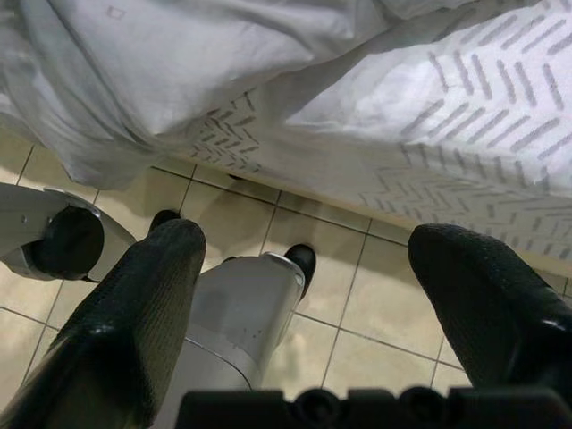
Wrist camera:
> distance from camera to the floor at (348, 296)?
700 millimetres
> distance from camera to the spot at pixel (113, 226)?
491 millimetres
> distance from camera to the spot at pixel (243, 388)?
162 millimetres
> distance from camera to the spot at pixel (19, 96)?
323 millimetres
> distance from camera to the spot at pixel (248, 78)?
242 millimetres
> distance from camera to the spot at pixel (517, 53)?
269 millimetres
